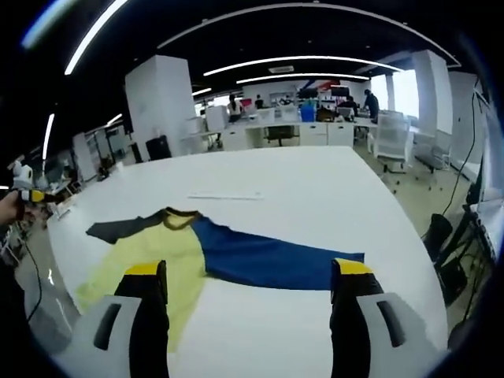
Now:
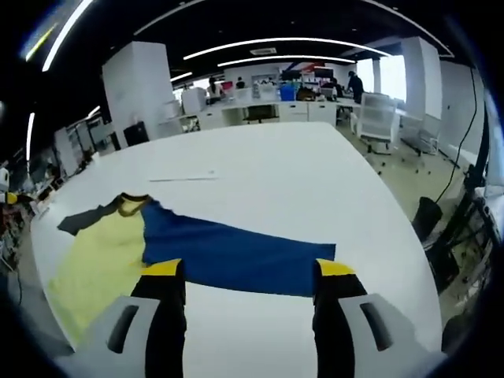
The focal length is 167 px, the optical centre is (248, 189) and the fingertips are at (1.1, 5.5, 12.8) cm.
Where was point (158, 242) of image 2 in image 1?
[216, 254]
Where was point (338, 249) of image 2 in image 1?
[365, 257]
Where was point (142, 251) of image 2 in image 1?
[202, 262]
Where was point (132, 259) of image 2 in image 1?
[191, 269]
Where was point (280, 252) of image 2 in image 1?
[318, 260]
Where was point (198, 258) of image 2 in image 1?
[252, 267]
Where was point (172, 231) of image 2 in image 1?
[230, 245]
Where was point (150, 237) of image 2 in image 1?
[207, 250]
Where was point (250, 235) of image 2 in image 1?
[296, 247]
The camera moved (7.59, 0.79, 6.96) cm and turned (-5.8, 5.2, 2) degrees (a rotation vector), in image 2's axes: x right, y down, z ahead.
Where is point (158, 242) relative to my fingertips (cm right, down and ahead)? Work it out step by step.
Same point in image 1: (216, 254)
Lens distortion: too large to triangulate
Depth by eye: about 27.0 cm
Right of the camera: about -16.9 cm
Down from the camera: about 9.9 cm
From the fingertips = (right, down, depth) - fingertips = (-16.9, 9.9, 27.0) - (1.1, 5.5, 12.8) = (-18.0, 4.4, 14.2) cm
If I closed now, would that point be between the fingertips? no
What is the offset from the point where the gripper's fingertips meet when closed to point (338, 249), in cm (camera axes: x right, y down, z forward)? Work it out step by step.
Same point in image 1: (365, 257)
Lens distortion: too large to triangulate
Depth by eye: about 21.9 cm
Right of the camera: about 13.9 cm
Down from the camera: about 9.3 cm
From the fingertips = (right, down, depth) - fingertips = (13.9, 9.3, 21.9) - (1.1, 5.5, 12.8) = (12.8, 3.8, 9.1) cm
If I closed now, would that point be between the fingertips? no
